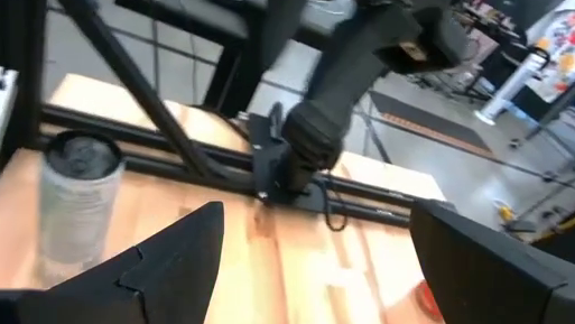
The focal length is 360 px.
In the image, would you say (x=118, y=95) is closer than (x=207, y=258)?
No

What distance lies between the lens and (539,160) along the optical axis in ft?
13.41

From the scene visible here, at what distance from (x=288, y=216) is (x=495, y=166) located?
3485 millimetres

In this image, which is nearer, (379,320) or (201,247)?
(201,247)

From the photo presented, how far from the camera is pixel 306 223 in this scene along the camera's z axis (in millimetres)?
554

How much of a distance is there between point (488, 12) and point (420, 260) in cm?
491.8

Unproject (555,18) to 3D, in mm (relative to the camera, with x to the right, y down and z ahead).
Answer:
(3114, -1665, 4118)

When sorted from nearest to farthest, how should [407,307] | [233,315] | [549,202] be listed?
[233,315]
[407,307]
[549,202]

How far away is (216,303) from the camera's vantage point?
0.40 meters

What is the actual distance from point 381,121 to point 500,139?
1927mm

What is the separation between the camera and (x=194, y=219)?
8.9cm

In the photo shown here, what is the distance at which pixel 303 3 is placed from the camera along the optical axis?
0.19 metres

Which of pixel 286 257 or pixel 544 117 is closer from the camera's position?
pixel 286 257

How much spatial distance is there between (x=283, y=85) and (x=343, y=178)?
2160 mm

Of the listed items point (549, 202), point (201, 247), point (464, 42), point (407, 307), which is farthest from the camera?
point (549, 202)

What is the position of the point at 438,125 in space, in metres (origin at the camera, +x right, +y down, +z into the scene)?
(1.495, -0.365, 3.560)

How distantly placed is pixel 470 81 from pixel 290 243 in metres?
4.74

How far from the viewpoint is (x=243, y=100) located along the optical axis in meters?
0.97

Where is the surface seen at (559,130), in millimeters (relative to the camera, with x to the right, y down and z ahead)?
(3252, -374, 4273)

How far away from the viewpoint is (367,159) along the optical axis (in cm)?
77.4

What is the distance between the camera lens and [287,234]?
52.0 centimetres

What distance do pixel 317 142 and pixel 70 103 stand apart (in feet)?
1.18

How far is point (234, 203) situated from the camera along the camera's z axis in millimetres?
519
